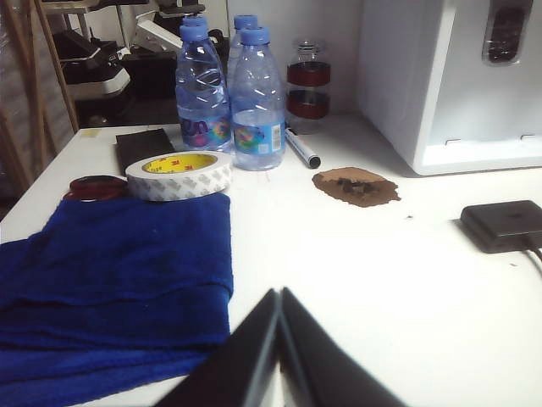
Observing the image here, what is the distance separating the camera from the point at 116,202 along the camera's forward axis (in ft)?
1.310

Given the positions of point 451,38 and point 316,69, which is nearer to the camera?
point 451,38

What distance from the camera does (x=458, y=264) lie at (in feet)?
1.083

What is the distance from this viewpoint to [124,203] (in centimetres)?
39.5

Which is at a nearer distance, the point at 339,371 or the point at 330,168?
the point at 339,371

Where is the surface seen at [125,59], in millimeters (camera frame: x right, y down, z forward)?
(-1104, -1047, 2798)

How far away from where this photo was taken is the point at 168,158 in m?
0.456

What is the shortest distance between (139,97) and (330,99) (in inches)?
103.27

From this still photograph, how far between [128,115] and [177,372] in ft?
8.516

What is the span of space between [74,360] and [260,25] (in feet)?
1.586

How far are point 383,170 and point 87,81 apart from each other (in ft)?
7.543

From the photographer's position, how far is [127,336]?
0.270 m

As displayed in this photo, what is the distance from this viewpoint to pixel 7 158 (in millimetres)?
1529

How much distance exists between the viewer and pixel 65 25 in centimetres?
253.5

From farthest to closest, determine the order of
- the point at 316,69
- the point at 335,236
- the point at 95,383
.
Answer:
1. the point at 316,69
2. the point at 335,236
3. the point at 95,383

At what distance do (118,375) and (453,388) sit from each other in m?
0.216

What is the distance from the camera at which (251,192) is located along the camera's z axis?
17.40 inches

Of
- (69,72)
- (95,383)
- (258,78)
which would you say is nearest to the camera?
(95,383)

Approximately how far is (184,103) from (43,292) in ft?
0.886

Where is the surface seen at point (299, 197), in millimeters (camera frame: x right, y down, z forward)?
(24, -8, 429)

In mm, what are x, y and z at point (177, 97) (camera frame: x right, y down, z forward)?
(-126, -133, 480)

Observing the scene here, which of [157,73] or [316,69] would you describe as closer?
[316,69]

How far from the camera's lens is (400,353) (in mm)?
264
